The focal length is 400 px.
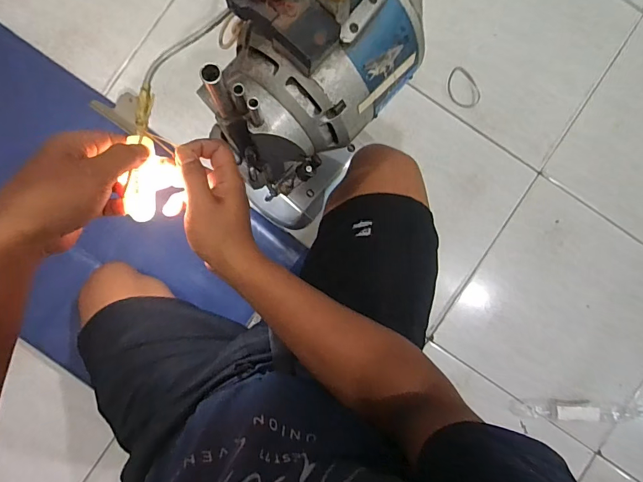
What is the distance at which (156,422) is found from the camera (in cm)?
50.3

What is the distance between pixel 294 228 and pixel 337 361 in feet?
1.490

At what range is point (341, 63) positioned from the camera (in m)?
0.351

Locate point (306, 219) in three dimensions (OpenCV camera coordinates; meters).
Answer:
(-0.031, -0.043, 0.795)

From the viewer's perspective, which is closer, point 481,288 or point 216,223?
point 216,223

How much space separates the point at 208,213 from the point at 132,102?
1.747ft

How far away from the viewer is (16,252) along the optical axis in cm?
26.2

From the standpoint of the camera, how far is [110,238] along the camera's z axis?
764 millimetres

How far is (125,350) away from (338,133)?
42.9cm

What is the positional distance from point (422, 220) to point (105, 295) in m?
0.497

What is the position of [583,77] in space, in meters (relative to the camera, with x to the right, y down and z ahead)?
(0.516, -0.323, 0.801)

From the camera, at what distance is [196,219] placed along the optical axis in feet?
1.167

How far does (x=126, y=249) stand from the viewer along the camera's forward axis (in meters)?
0.770

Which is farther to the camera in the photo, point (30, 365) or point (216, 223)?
point (30, 365)

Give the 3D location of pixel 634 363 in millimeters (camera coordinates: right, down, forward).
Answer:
(630, 247, 820)

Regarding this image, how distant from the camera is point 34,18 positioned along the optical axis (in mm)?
773

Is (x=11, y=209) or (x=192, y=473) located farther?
(x=192, y=473)

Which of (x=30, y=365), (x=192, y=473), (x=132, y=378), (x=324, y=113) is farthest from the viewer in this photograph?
(x=30, y=365)

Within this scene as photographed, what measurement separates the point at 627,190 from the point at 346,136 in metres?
0.754

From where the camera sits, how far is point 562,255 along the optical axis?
82.5cm

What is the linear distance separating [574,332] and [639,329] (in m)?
0.132

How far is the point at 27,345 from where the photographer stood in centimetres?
74.8

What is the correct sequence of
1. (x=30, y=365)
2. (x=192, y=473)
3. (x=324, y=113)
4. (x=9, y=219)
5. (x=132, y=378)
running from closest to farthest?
(x=9, y=219) → (x=192, y=473) → (x=324, y=113) → (x=132, y=378) → (x=30, y=365)
